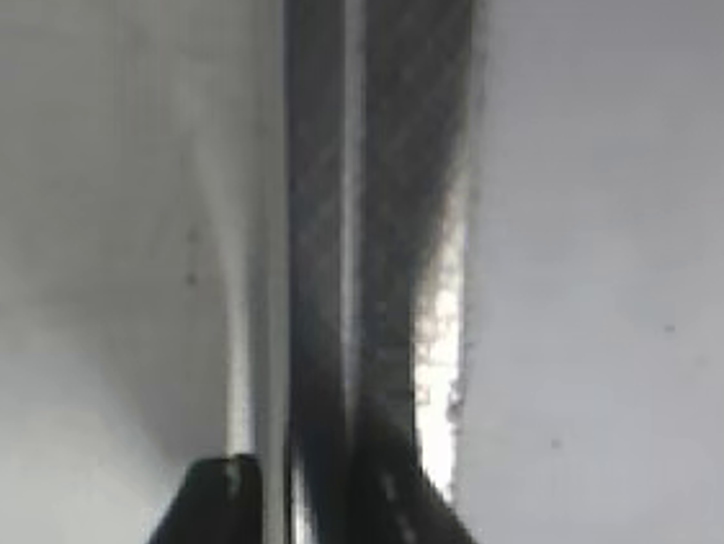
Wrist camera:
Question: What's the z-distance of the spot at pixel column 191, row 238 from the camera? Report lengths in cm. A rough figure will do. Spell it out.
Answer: nine centimetres

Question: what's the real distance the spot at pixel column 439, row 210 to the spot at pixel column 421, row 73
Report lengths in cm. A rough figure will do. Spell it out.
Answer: one centimetre

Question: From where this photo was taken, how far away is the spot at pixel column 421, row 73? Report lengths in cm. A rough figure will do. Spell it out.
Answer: nine centimetres

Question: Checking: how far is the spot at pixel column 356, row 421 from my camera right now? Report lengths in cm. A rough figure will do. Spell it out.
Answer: ten centimetres

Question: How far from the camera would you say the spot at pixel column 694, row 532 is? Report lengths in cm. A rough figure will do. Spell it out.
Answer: twelve centimetres

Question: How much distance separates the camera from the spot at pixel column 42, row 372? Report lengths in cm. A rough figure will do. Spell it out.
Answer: ten centimetres

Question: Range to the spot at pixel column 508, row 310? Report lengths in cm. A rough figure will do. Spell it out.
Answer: ten centimetres

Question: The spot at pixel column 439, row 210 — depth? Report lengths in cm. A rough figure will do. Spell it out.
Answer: nine centimetres

